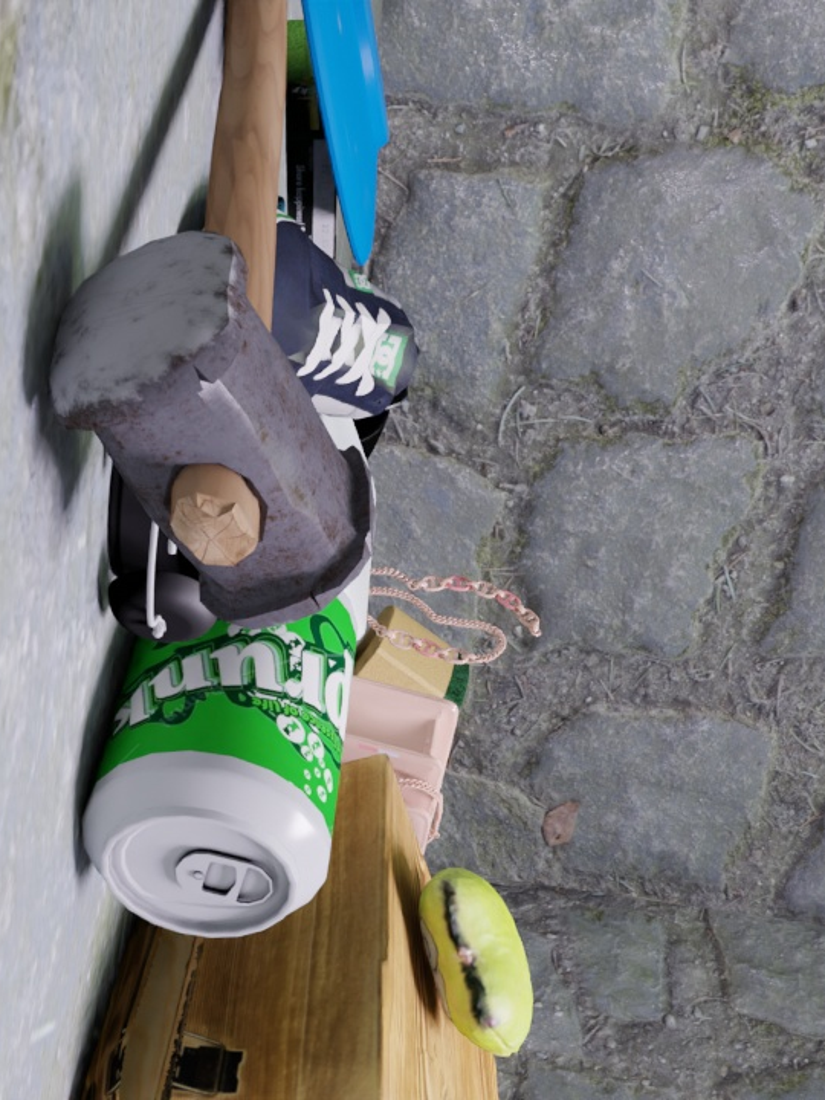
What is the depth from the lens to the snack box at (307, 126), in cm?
77.8
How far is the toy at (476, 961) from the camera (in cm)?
69.7
